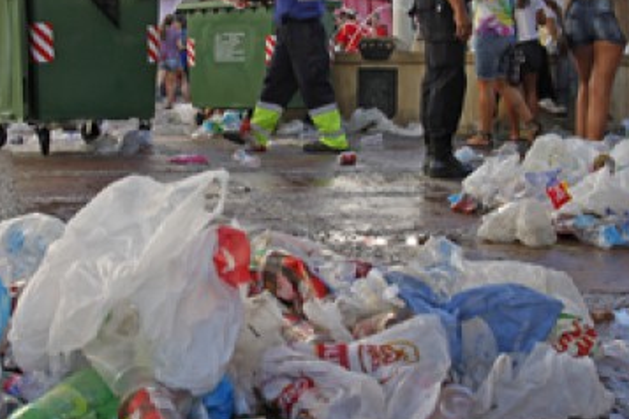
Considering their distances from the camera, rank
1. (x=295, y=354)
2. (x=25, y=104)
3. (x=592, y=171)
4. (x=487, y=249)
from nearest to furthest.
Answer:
1. (x=295, y=354)
2. (x=487, y=249)
3. (x=592, y=171)
4. (x=25, y=104)

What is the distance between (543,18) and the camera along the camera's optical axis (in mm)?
9753

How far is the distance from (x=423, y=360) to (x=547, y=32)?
27.6ft

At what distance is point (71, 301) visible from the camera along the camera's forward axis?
2.12m

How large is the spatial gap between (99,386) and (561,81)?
884 centimetres

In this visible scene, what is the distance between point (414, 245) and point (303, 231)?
1.77ft

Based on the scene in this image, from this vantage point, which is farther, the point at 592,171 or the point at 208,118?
the point at 208,118

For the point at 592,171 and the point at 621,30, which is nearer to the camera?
the point at 592,171

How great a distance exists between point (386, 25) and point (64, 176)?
1474 cm

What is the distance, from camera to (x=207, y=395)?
2.09 m

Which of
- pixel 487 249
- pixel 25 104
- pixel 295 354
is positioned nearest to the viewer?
pixel 295 354

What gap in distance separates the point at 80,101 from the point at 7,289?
240 inches

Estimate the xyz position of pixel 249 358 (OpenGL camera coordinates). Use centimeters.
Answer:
(-13, -29, -224)

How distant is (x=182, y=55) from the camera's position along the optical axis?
62.9 feet

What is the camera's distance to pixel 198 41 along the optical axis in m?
11.8

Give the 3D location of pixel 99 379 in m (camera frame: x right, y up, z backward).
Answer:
(-0.39, -0.31, -2.10)

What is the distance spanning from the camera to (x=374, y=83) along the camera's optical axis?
11.4m

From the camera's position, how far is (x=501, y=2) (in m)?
8.06

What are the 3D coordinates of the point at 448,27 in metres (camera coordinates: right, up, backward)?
(0.74, 1.01, -6.25)

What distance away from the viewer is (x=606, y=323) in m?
2.96

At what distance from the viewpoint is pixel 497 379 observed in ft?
7.12

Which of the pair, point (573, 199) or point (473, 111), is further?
point (473, 111)

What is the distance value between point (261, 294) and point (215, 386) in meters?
0.36
